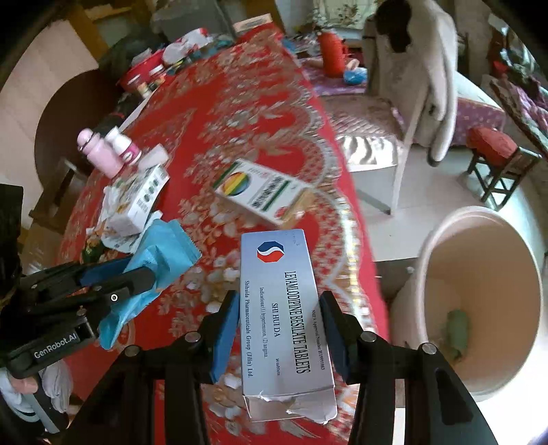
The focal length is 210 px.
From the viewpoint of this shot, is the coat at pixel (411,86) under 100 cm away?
Yes
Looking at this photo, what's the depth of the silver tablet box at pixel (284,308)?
11.3 cm
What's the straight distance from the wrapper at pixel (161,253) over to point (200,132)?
32.3 cm
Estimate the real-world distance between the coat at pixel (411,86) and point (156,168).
72.2 cm
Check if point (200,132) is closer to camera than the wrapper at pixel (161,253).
No
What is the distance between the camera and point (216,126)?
34.5 cm
